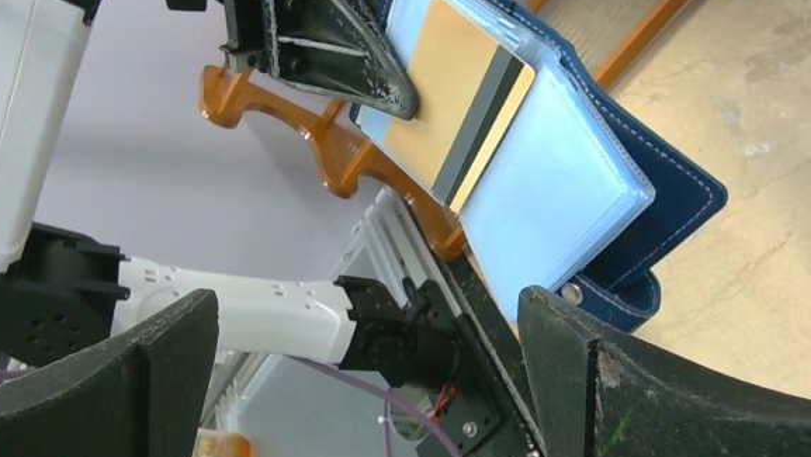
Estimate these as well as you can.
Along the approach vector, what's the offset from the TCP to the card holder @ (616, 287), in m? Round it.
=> Around 0.03m
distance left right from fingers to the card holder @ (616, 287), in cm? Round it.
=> 9cm right
